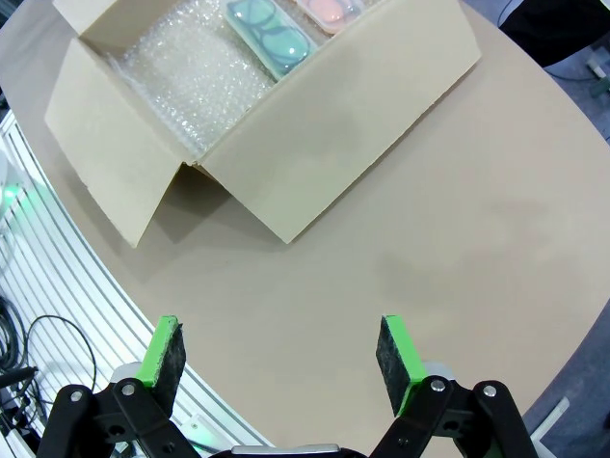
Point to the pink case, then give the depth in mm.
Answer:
[330,11], 366 mm

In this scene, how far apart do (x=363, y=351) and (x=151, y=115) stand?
1.112 feet

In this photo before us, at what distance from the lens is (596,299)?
0.34 metres

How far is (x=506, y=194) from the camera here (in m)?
0.36

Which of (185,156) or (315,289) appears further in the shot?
(315,289)

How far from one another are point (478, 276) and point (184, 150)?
33.8 centimetres

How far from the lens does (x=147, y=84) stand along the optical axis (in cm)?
39.6

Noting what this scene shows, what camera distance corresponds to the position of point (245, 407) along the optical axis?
1.202ft

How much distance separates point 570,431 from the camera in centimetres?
103.9

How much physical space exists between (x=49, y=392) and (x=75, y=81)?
0.63 meters

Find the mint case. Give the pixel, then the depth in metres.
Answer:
[272, 38], 0.361 metres

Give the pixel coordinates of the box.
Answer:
[287, 182]

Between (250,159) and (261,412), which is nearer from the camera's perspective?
(250,159)

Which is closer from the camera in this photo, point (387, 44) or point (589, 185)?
point (387, 44)

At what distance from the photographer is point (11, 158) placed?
57.3cm

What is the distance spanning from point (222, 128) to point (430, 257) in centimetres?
27.5

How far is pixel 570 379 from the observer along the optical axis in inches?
42.11

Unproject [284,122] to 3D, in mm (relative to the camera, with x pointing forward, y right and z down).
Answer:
(305, -18, -96)

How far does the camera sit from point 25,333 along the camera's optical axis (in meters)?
0.55

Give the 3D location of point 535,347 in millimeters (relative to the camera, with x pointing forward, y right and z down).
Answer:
(341, 280, 142)
